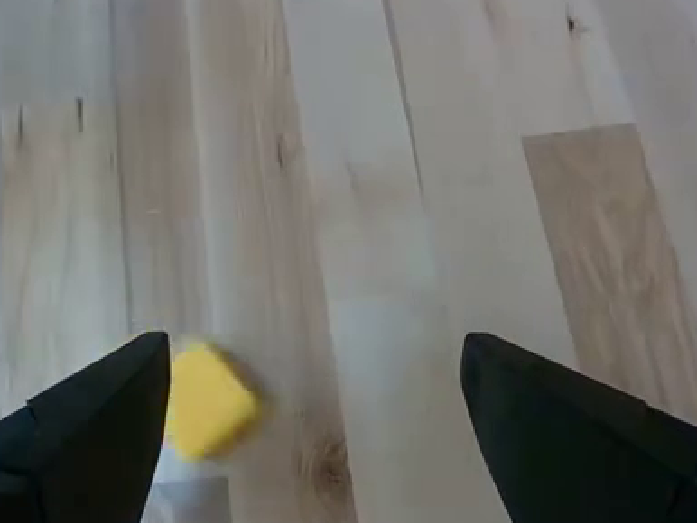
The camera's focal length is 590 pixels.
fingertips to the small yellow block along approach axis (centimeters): 6.3
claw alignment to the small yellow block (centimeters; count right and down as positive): -2.7, 5.3
